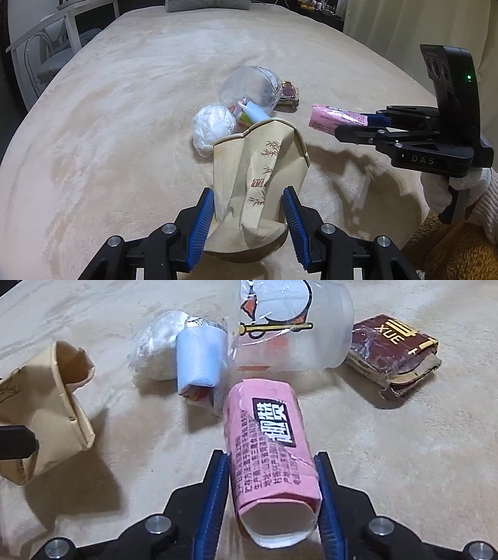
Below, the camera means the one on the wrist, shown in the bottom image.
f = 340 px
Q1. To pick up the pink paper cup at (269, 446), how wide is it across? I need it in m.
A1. 0.027 m

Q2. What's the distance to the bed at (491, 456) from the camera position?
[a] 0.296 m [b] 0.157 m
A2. b

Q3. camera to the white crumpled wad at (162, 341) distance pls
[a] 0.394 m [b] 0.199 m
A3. b

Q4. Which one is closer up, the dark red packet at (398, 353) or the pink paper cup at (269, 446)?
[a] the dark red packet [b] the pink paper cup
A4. b

